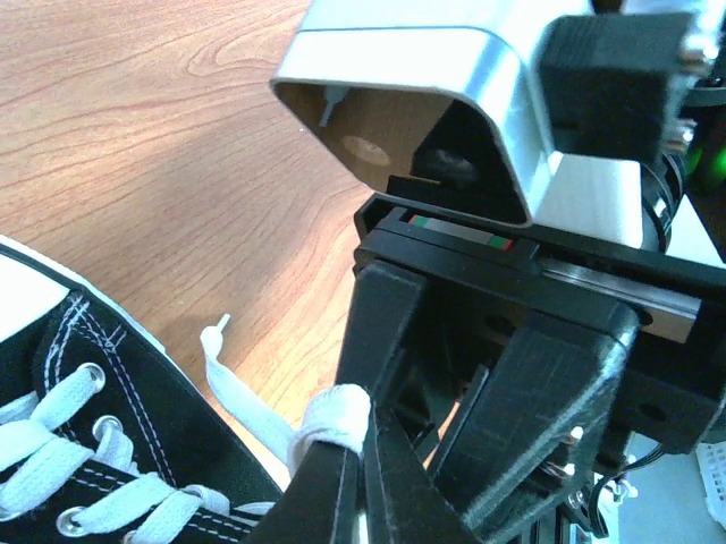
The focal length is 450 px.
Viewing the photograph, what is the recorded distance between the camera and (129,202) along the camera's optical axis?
0.202 metres

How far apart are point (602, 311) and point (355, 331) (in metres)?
0.054

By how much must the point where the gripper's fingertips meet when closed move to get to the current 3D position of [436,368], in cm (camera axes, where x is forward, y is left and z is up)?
(2.1, -2.0, 1.0)

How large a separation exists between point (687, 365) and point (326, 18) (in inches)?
4.09

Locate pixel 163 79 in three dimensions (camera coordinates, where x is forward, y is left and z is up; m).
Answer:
(0.246, 0.109, 0.109)

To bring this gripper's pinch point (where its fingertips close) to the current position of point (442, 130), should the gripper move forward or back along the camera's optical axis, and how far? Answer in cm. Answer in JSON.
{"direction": "back", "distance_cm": 2.1}

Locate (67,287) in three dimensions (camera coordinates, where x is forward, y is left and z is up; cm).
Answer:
(14.1, 9.4, -0.4)

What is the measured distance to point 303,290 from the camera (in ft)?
0.828

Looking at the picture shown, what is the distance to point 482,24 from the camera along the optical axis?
0.056m

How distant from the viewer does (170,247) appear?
207 millimetres

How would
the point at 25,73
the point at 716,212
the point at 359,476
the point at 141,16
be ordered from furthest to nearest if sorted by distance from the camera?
1. the point at 141,16
2. the point at 25,73
3. the point at 716,212
4. the point at 359,476

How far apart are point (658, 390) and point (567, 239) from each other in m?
0.040

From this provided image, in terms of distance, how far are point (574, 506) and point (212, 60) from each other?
0.406m

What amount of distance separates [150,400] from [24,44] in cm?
17.5

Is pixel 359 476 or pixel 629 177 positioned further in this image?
pixel 629 177

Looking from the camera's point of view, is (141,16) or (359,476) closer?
(359,476)

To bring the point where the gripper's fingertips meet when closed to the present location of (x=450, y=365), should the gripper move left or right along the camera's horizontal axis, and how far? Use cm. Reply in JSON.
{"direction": "right", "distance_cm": 2.5}

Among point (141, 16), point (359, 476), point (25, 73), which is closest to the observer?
point (359, 476)

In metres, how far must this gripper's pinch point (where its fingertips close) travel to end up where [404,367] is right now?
0.018

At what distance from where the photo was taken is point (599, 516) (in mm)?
350

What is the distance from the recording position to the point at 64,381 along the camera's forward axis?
4.81 inches

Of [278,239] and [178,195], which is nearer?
[178,195]

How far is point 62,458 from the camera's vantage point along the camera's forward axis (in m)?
0.109

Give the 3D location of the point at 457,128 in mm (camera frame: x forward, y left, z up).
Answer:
(71, -16, 23)

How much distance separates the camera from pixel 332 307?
263 mm

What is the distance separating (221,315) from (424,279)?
0.433 feet

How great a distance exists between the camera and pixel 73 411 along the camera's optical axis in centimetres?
12.0
